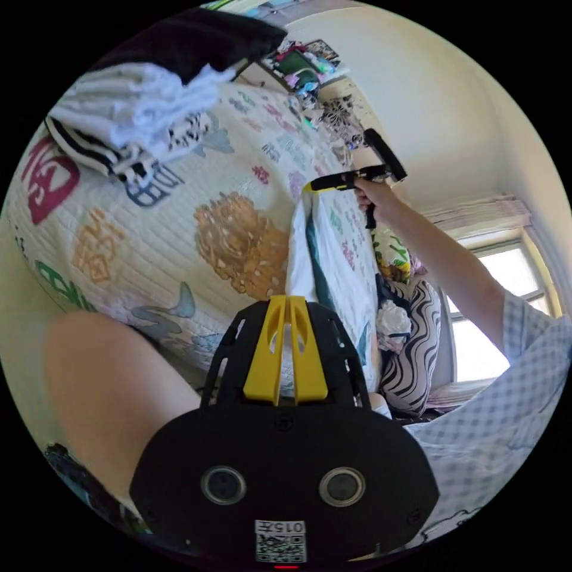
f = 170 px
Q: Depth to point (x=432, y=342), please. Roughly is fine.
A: about 76 centimeters
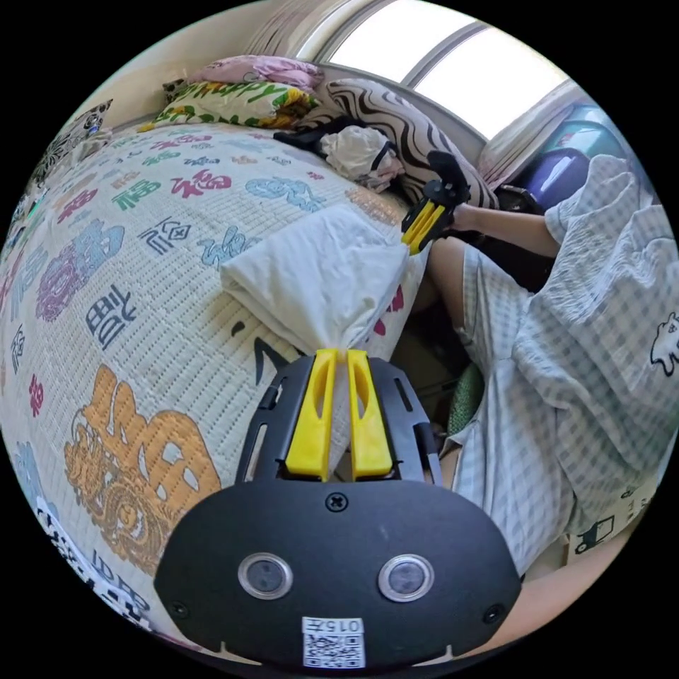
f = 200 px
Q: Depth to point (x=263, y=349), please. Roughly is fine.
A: about 19 centimeters
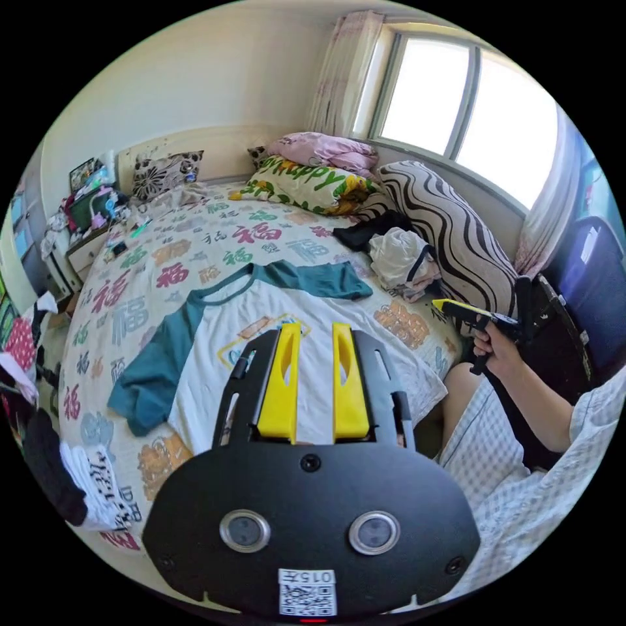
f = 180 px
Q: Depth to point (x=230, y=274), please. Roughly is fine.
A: about 54 centimeters
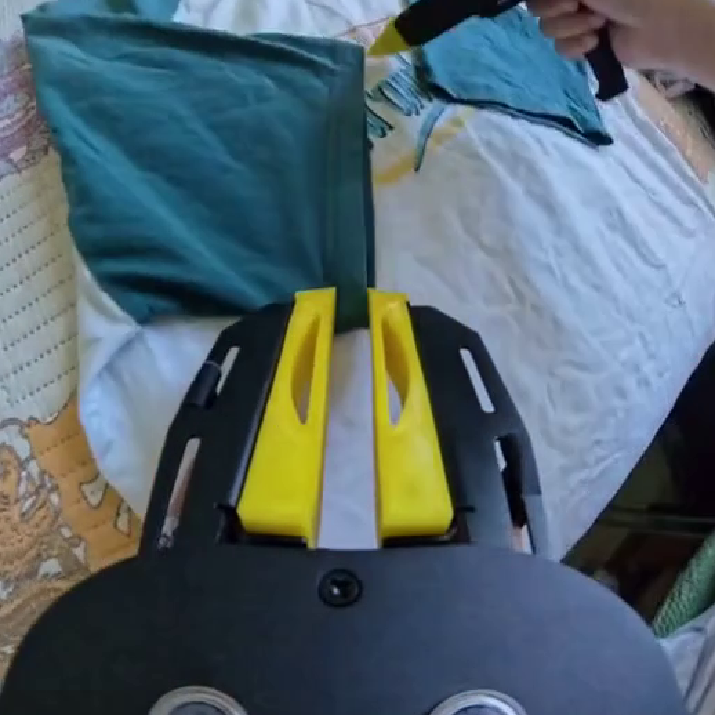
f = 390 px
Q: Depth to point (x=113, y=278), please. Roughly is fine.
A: about 15 centimeters
